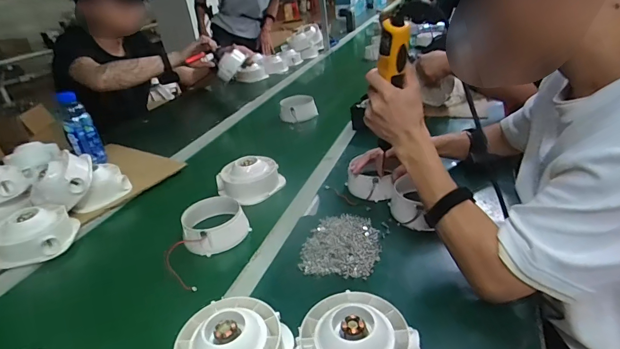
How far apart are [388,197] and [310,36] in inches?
57.60

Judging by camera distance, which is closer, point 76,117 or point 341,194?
point 341,194

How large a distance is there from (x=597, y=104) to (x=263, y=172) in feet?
1.97

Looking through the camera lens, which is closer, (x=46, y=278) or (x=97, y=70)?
(x=46, y=278)

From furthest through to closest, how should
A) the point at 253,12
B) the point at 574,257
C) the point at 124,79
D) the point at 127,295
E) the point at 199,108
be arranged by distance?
the point at 253,12 → the point at 199,108 → the point at 124,79 → the point at 127,295 → the point at 574,257

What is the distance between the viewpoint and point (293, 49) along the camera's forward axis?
1866 millimetres

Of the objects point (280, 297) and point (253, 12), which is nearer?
point (280, 297)

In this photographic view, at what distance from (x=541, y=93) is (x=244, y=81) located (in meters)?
1.24

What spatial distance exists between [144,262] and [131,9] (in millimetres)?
1038

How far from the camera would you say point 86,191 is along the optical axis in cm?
80.4

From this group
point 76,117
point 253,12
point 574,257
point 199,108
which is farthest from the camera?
point 253,12

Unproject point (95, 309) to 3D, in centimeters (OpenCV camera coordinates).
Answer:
(-43.0, 27.1, 75.2)

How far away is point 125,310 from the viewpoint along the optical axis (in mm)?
793

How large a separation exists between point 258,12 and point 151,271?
1.65m

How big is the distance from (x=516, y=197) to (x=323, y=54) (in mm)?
1517

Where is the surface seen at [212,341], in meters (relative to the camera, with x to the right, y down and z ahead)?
(-0.114, 0.195, 0.439)

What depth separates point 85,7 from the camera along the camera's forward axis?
129.3cm

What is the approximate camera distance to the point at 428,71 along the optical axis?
1084 mm

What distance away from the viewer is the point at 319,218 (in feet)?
2.38

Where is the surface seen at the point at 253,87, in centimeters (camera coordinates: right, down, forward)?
(-25.7, -39.7, 170.8)

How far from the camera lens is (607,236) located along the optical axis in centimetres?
41.0

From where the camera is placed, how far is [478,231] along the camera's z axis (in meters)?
0.47

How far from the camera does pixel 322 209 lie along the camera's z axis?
2.481 ft
